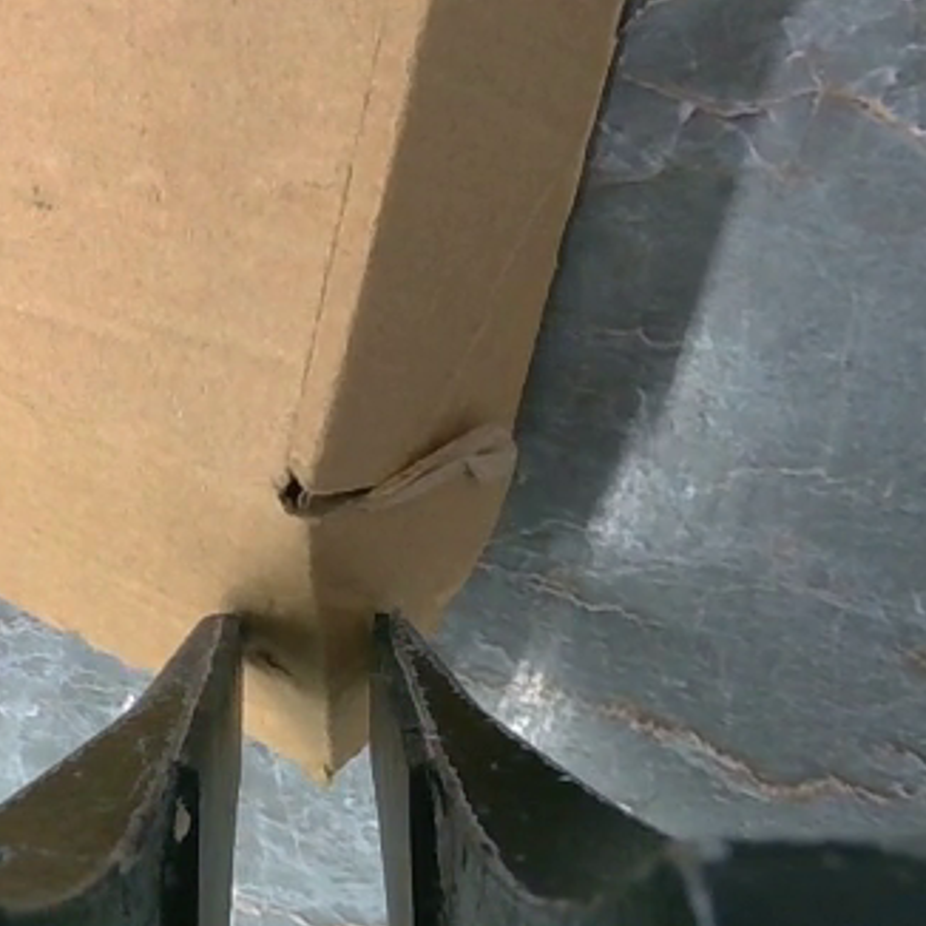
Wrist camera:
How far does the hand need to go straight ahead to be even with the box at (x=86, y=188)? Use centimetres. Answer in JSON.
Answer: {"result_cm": 4}
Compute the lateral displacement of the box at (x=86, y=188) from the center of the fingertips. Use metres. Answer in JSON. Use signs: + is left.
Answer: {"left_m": 0.03}
